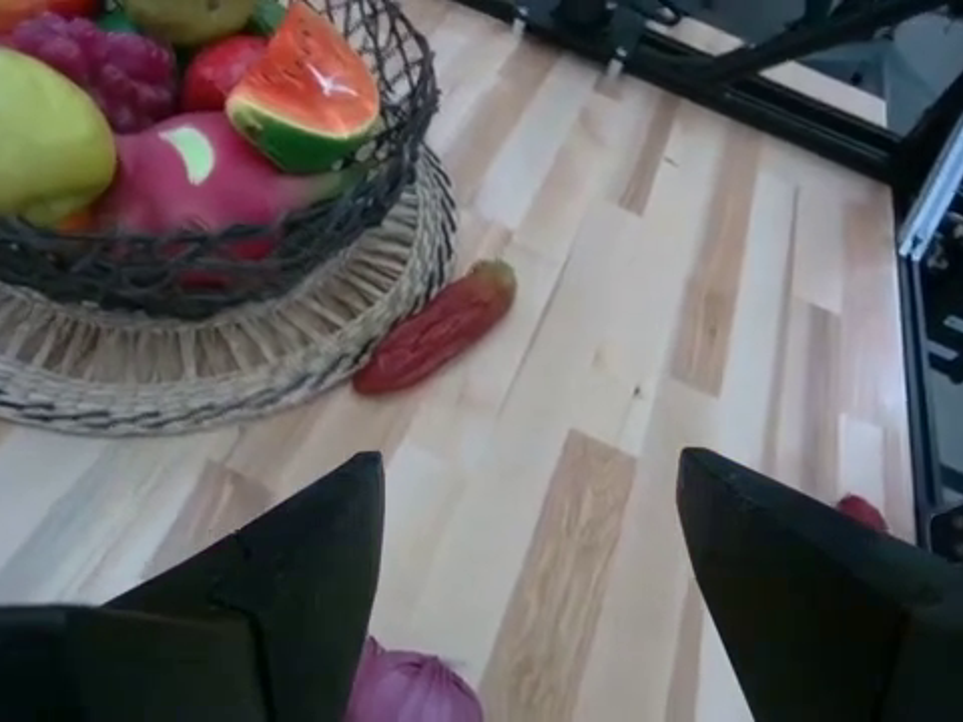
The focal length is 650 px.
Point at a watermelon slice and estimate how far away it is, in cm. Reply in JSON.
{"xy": [301, 103], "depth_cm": 33.3}
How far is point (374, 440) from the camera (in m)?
0.367
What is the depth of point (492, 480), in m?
0.368
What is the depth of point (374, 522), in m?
0.097
